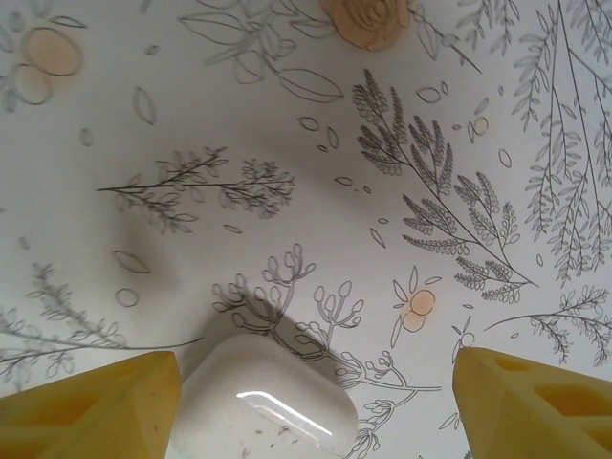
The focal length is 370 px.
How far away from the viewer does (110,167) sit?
0.104 meters

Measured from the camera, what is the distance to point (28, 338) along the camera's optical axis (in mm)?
109

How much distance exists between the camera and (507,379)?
7.2cm

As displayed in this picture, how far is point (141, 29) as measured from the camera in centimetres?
9.9

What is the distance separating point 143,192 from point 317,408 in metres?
0.083

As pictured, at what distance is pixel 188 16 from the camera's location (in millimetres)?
101

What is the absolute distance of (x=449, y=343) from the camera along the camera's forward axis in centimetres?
15.0

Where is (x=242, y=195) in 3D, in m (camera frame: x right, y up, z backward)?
(-0.021, 0.011, -0.116)

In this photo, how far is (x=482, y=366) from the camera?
0.079 m

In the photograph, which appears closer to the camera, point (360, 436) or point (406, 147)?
point (406, 147)

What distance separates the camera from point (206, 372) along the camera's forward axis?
11.0cm

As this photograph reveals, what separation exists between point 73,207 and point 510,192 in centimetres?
14.8

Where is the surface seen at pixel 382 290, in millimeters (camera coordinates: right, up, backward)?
(27, -22, -136)

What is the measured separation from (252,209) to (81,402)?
0.218 feet

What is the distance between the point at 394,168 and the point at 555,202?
73 mm

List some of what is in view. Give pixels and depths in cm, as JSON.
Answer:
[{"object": "white case", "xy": [263, 403], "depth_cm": 10.7}, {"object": "table", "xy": [316, 172], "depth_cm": 12.0}]

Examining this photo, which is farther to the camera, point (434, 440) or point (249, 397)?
point (434, 440)

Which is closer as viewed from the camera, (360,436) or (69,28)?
(69,28)
